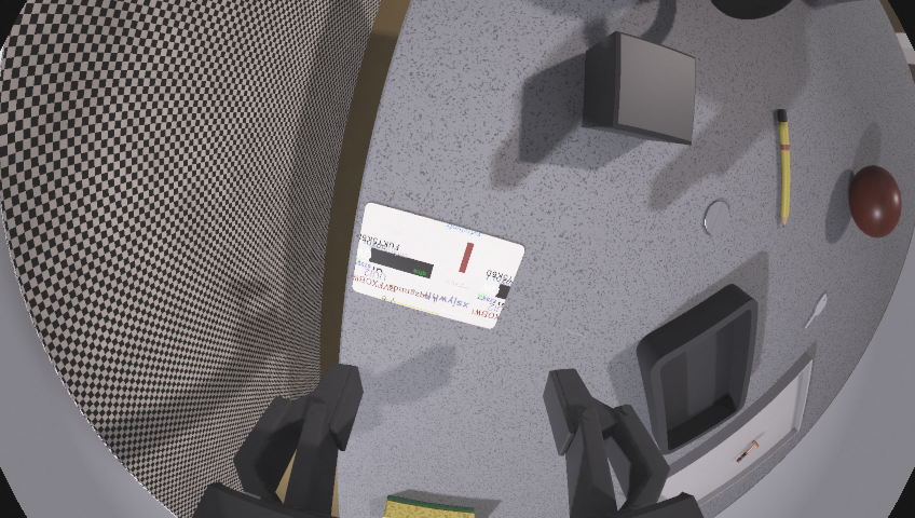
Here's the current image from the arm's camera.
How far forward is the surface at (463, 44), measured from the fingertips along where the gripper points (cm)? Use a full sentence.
The surface at (463, 44) lies ahead of the gripper tips, along the gripper axis, by 6.4 centimetres.
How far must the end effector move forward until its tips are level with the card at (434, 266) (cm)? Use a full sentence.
The card at (434, 266) lies ahead of the gripper tips, along the gripper axis, by 6.3 centimetres.
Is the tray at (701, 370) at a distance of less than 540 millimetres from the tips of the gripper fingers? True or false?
true
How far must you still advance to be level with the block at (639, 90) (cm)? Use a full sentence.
The fingertips would come level with the block at (639, 90) after a forward move of 2.1 centimetres.
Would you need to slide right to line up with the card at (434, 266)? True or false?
false
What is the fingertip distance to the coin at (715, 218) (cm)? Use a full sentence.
The coin at (715, 218) is located 17.8 centimetres from the end effector's fingertips.
